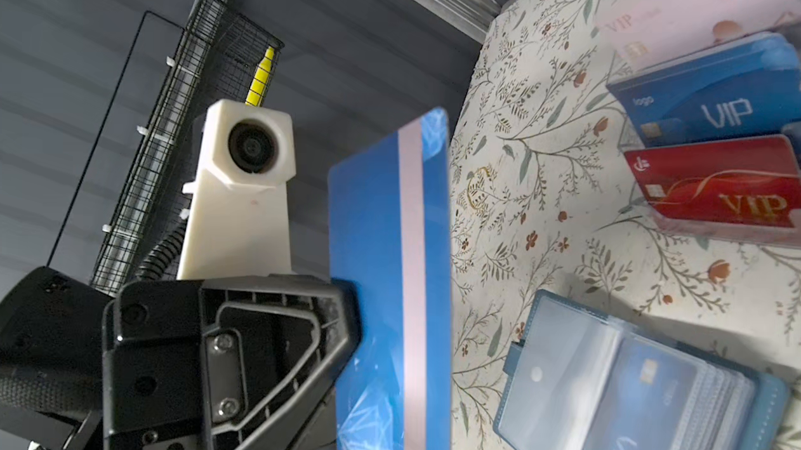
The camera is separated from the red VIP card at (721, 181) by 8 inches.
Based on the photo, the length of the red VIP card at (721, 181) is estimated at 3 inches.
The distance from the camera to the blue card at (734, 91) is 7 inches.
